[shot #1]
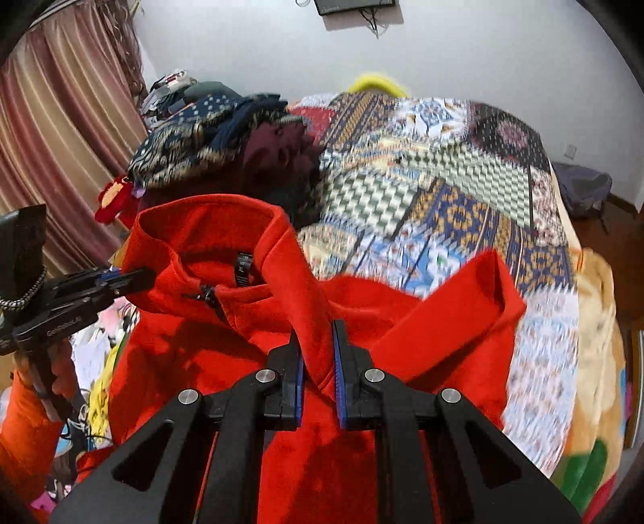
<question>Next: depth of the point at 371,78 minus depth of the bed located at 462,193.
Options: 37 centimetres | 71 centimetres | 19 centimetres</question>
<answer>71 centimetres</answer>
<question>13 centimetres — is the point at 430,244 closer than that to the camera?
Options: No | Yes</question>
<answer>No</answer>
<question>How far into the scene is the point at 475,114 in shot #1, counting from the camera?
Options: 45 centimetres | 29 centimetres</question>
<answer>45 centimetres</answer>
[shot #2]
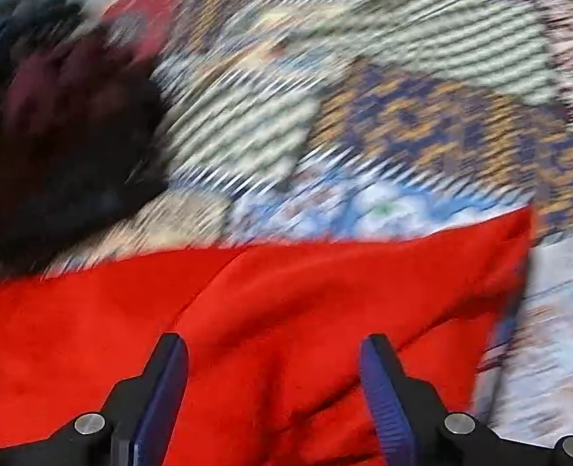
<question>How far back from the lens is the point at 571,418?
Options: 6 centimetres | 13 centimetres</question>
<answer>13 centimetres</answer>
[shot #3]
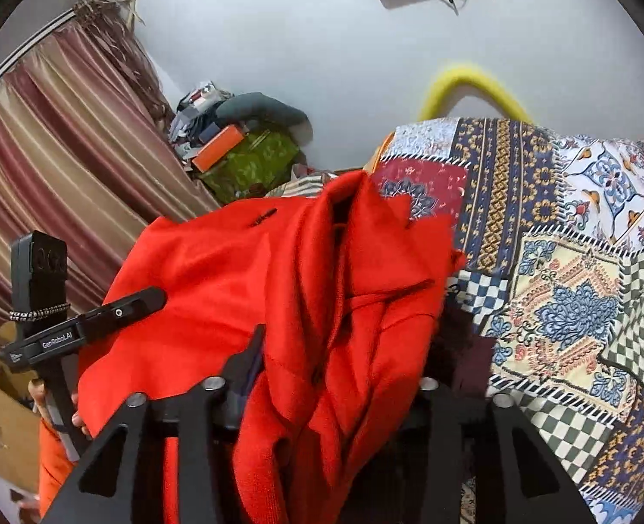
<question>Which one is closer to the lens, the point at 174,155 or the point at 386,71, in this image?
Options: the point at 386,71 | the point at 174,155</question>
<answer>the point at 386,71</answer>
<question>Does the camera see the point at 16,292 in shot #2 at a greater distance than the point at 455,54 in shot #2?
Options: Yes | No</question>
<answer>No</answer>
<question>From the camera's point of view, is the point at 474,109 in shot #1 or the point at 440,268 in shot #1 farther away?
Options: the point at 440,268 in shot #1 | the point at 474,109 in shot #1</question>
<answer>the point at 474,109 in shot #1</answer>
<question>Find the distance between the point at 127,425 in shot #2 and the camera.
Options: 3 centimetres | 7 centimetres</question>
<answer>7 centimetres</answer>
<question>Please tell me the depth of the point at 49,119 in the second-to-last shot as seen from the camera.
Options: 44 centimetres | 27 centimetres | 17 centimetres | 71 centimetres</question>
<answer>27 centimetres</answer>
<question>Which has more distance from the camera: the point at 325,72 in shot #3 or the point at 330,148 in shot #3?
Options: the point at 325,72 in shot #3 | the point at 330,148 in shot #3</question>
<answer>the point at 330,148 in shot #3</answer>
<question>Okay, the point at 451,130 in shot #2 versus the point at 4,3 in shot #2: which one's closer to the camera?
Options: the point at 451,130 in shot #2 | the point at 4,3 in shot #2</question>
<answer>the point at 451,130 in shot #2</answer>
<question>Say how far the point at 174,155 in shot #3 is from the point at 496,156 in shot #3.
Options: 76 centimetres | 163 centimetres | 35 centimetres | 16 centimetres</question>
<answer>163 centimetres</answer>
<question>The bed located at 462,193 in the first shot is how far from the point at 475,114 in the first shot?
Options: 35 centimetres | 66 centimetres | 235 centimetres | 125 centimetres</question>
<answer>35 centimetres</answer>
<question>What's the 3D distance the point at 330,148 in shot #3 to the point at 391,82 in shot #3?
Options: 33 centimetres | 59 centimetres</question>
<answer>59 centimetres</answer>
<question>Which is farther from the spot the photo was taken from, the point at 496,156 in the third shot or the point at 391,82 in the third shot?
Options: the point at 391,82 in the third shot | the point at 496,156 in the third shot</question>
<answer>the point at 391,82 in the third shot</answer>
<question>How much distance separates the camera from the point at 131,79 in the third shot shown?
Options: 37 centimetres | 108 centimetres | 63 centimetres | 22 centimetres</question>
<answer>108 centimetres</answer>
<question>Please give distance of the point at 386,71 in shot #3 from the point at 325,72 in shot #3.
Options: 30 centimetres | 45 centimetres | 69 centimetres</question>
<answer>30 centimetres</answer>
